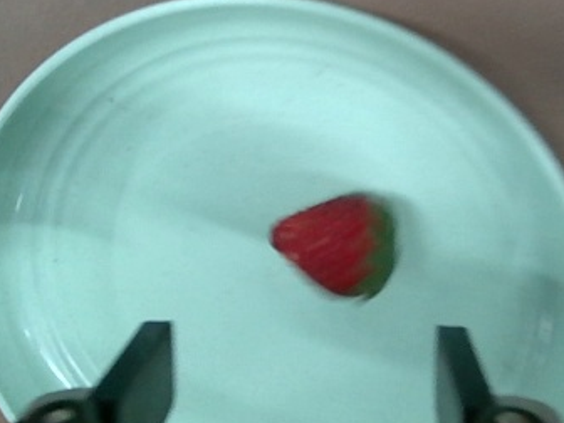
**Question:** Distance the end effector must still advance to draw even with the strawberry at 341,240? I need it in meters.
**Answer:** The approach-axis offset between the TCP and the strawberry at 341,240 is 0.034 meters.

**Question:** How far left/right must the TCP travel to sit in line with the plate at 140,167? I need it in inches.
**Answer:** With respect to the gripper tips, the lateral displacement of the plate at 140,167 is 2.2 inches left.

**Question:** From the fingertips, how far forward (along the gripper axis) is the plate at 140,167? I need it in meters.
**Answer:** The gripper's remaining advance to be level with the plate at 140,167 is 0.051 meters.

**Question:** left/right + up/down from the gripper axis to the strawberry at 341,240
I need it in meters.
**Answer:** In gripper coordinates, pointing the fingers straight at the strawberry at 341,240 calls for a shift of 0.009 meters right and 0.027 meters up.

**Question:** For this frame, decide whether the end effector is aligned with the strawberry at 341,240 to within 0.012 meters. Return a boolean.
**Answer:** false

